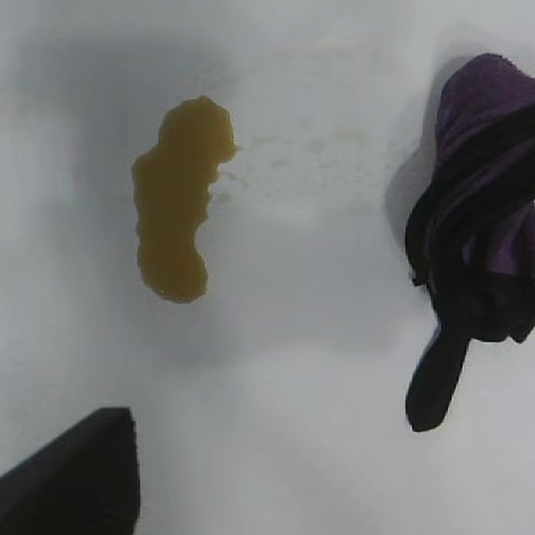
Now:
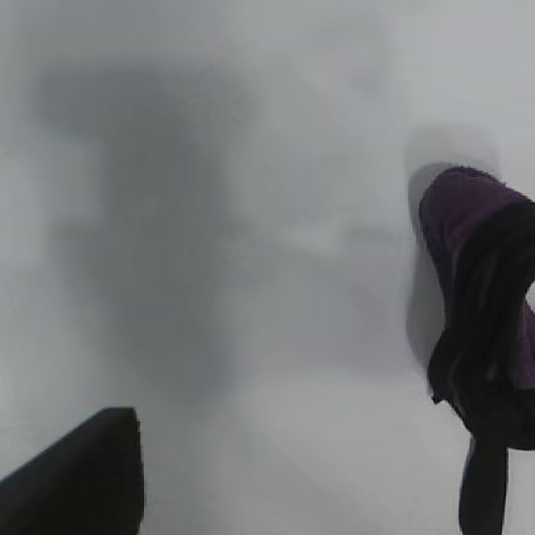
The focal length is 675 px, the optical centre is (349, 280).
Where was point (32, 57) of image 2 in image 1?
[78, 9]
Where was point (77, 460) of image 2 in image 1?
on the gripper
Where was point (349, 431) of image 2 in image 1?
[351, 413]
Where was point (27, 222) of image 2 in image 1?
[52, 172]
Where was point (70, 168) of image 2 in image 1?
[104, 123]
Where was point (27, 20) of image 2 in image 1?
out of view
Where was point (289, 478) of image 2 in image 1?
[286, 453]
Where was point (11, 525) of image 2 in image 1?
on the gripper
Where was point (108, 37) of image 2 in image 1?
out of view
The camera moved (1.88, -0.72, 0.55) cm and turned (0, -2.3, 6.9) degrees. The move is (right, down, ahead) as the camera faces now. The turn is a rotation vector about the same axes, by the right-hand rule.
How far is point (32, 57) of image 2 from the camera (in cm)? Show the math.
Same point in image 1: (78, 9)
Lens distortion: small
Corrected for the turn = (78, 9) rotated by (0, 2.3, -6.9) degrees = (79, 46)
Parallax in x = 79 - 32 = 47 px
Pixels from centre = 79 - 349 = -270 px
Depth = (focal length * move right - pixels from centre * move ahead) / parallax = (675 * 1.88 - (-270) * 0.55) / 47 = (1269 - (-148.5)) / 47 = 1417.5 / 47 = 30.2 cm
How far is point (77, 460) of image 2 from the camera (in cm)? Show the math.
Same point in image 1: it moves with the camera, so can't triangulate
Estimated depth: about 9.7 cm
